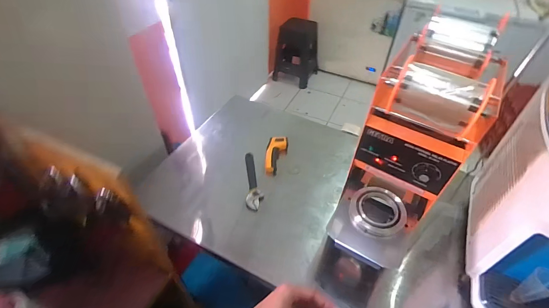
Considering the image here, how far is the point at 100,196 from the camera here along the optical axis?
0.584 m

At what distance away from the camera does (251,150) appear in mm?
1358

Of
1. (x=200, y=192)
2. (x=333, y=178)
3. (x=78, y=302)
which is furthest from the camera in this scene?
(x=200, y=192)

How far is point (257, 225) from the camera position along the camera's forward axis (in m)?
0.910

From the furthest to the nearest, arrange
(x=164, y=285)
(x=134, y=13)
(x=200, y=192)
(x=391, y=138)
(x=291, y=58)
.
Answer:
(x=291, y=58) > (x=200, y=192) > (x=134, y=13) > (x=164, y=285) > (x=391, y=138)

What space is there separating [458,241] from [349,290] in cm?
36.4

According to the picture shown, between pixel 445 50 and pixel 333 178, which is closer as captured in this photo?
pixel 445 50

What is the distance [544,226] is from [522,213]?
70mm

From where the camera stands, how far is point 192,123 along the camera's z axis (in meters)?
2.006

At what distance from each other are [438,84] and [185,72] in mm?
1613

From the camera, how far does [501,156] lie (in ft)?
2.610

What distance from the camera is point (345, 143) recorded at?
111.5 centimetres

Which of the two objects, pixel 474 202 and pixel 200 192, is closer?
pixel 474 202

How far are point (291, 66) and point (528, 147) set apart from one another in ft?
7.723

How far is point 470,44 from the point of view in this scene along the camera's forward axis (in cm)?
79.3

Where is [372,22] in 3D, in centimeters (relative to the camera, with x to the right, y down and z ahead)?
(82.5, -110.9, 247.5)

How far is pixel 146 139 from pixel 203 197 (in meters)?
0.796

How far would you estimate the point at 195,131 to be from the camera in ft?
6.794

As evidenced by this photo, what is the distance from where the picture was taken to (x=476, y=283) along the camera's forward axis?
2.326ft

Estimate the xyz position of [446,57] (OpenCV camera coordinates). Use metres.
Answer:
(0.386, -0.217, 0.657)

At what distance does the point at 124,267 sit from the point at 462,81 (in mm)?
920

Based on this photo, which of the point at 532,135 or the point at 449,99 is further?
the point at 532,135

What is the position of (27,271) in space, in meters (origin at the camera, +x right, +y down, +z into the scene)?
(-0.716, 0.342, 0.851)
